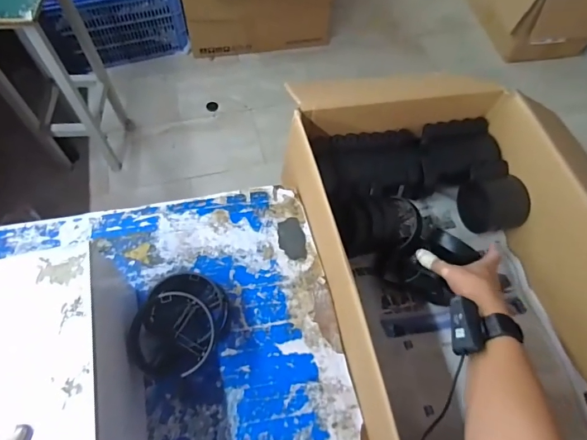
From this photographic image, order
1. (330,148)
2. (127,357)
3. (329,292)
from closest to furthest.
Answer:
1. (127,357)
2. (329,292)
3. (330,148)

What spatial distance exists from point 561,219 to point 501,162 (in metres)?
0.168

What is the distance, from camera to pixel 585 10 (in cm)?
170.0

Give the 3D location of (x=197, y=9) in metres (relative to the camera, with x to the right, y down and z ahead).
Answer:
(-0.406, -0.888, 1.665)

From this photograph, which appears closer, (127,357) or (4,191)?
(127,357)

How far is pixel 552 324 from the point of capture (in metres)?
0.650

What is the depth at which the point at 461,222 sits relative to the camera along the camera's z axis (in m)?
0.764

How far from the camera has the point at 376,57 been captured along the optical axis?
1.830m

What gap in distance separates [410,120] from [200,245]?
443 millimetres

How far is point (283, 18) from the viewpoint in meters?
1.759

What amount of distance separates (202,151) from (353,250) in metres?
1.076

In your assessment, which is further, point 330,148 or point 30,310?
point 330,148

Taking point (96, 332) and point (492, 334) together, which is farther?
point (492, 334)

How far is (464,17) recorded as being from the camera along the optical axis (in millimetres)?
1930

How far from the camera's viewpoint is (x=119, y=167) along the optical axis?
153.2 centimetres

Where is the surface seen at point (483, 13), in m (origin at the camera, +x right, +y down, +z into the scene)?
(0.947, -1.029, 1.962)

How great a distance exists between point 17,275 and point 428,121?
0.673m

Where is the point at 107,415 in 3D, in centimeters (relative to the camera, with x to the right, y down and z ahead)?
(-17.5, 18.3, 37.0)

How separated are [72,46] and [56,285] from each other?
151.8cm

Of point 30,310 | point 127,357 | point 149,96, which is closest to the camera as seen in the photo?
point 30,310

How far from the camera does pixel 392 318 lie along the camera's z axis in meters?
0.669

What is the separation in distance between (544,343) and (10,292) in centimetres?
76.1

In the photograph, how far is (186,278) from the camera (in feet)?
1.747
